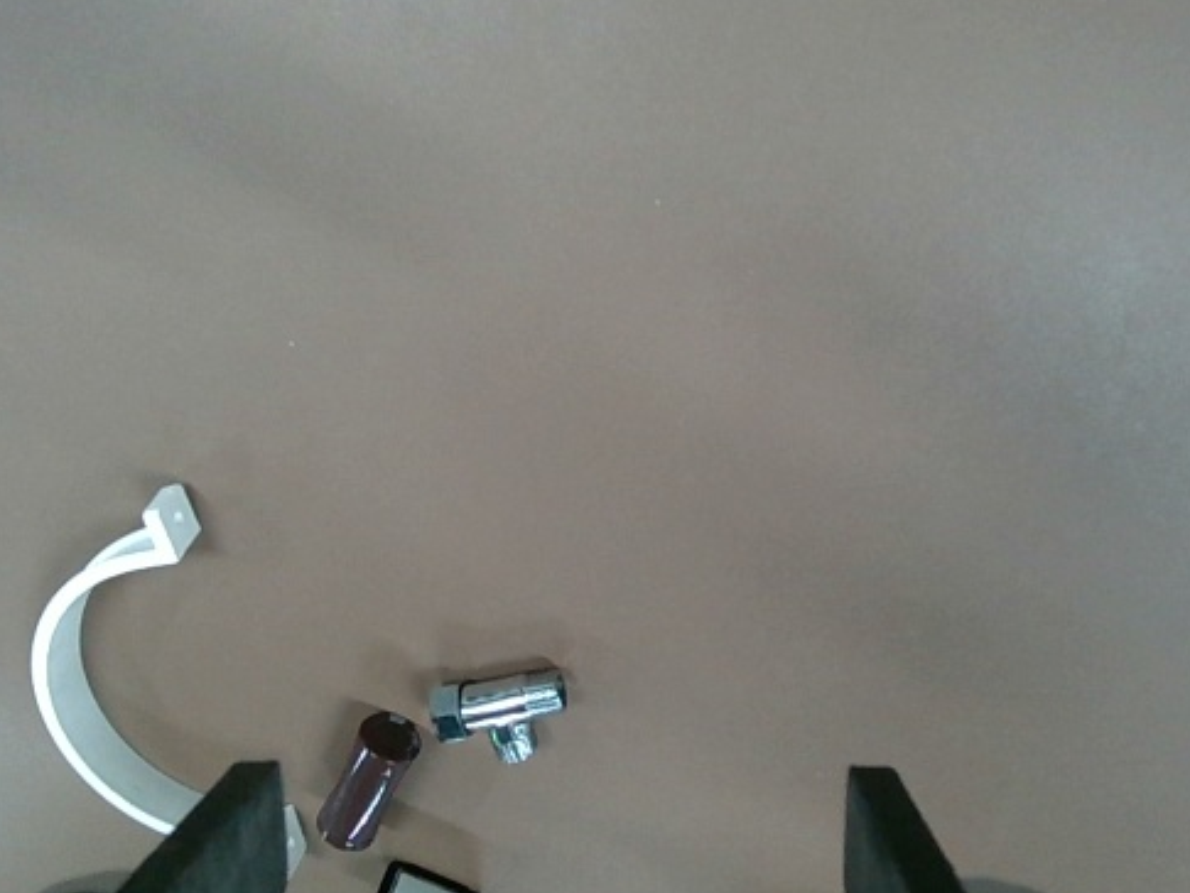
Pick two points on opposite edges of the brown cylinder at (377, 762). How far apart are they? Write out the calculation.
Actual size ≈ 6.7 cm
Edge pixels: (336, 846), (401, 716)
Size in the image = sqrt((401 - 336)^2 + (846 - 716)^2) = 145 px
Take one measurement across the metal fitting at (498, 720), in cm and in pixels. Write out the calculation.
Actual size ≈ 5.7 cm
Edge pixels: (435, 729), (564, 711)
Size in the image = sqrt((564 - 435)^2 + (729 - 711)^2) = 130 px
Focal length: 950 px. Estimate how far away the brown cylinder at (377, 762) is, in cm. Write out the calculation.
Depth = focal length * actual size / size in the image = 950 * 6.7 / 145 = 43.9 cm
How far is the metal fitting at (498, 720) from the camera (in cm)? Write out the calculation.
Depth = focal length * actual size / size in the image = 950 * 5.7 / 130 = 41.7 cm
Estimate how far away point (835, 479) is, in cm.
38.6
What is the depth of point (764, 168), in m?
0.343
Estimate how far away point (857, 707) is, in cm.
42.5
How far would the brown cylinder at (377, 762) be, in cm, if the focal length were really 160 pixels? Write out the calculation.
Depth = focal length * actual size / size in the image = 160 * 6.7 / 145 = 7.4 cm
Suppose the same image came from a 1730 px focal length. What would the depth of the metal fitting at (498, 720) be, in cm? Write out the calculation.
Depth = focal length * actual size / size in the image = 1730 * 5.7 / 130 = 75.9 cm
